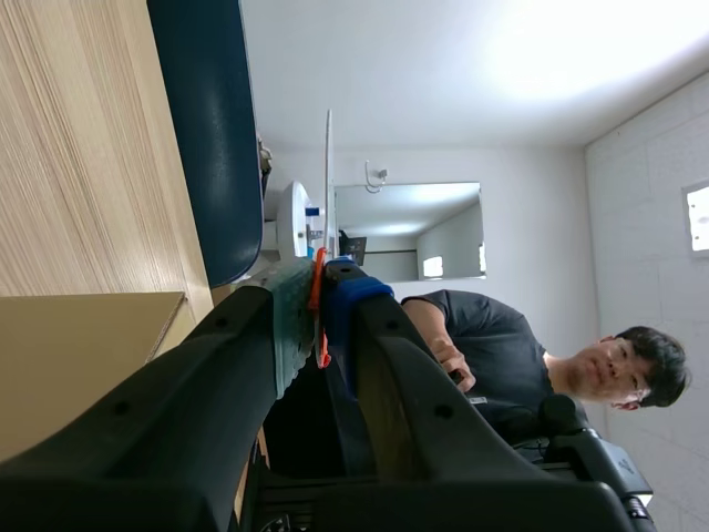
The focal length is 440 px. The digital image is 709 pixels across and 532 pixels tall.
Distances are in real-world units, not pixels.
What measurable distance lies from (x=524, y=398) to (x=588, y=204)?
196.3cm

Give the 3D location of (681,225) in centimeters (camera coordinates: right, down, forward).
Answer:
(147.8, -17.5, 197.3)

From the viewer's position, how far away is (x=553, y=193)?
2.654 meters

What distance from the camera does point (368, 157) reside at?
2665 millimetres

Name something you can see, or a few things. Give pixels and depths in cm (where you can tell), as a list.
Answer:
- person [497,355]: 113.6 cm
- paddle [329,176]

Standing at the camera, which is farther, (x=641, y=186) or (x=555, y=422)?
(x=641, y=186)

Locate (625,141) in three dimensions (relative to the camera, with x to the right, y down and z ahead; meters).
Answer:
(1.423, -0.658, 2.309)

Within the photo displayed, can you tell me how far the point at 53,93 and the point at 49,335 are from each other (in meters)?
0.172

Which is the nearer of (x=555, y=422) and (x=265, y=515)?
(x=265, y=515)

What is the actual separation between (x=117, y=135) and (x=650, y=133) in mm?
2480

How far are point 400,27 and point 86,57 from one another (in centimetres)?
140.3

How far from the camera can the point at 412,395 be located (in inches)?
2.68

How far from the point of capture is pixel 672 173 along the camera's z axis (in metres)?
2.009

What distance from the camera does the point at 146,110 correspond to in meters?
0.408

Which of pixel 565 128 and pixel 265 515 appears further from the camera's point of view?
pixel 565 128

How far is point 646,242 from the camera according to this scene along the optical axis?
7.199 ft

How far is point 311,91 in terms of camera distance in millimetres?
1939

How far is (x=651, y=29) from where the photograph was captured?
152.0 cm
